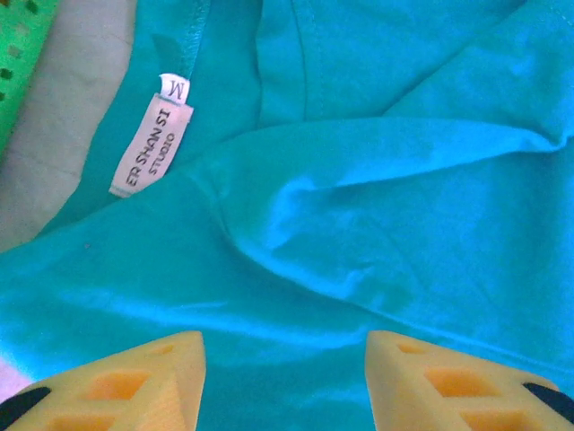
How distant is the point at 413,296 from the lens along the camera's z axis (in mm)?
128

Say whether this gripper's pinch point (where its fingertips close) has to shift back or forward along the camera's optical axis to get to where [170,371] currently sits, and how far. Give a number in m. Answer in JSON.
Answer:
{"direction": "back", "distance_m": 0.023}

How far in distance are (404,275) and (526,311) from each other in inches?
1.82

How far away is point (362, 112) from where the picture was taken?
0.410ft

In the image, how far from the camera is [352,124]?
12.5 centimetres

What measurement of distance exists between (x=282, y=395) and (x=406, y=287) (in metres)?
0.061

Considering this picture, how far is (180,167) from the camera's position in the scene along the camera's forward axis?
12.7 centimetres

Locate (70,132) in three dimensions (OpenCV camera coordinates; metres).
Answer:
(-0.077, -0.031, 0.127)

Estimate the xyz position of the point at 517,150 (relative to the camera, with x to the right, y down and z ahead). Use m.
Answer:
(0.085, -0.024, 0.126)

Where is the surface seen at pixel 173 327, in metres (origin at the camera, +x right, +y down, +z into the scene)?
(-0.040, 0.040, 0.128)

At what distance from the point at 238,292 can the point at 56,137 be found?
0.087 meters

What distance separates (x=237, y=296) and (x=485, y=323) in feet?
0.302

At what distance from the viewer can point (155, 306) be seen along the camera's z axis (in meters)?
0.126

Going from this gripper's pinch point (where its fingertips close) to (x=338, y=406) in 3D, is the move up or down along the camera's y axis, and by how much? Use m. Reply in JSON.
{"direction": "down", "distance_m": 0.035}

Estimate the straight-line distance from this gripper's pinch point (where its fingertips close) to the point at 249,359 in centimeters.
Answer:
4.5

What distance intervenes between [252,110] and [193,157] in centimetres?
2.7

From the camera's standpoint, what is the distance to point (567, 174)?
12.3 centimetres

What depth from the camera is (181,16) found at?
12.6 cm

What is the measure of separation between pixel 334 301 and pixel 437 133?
0.070 meters

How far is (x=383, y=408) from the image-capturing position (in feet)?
0.261

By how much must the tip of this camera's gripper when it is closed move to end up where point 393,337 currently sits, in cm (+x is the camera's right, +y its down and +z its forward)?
(2.6, -0.6, -0.9)

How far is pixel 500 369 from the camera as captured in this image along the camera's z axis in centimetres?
6.8
